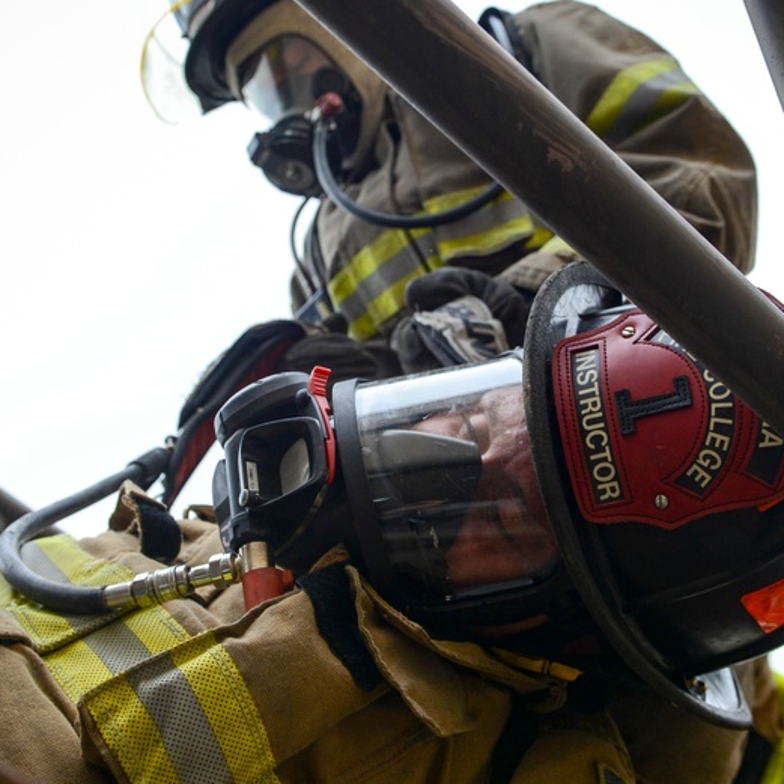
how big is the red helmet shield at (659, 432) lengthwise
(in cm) ~15.1 cm
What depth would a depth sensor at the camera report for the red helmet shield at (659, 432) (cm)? ~97.7 cm
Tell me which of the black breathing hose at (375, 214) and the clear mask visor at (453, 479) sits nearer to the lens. the clear mask visor
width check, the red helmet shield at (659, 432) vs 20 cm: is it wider no
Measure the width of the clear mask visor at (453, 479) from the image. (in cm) ~13.5 cm
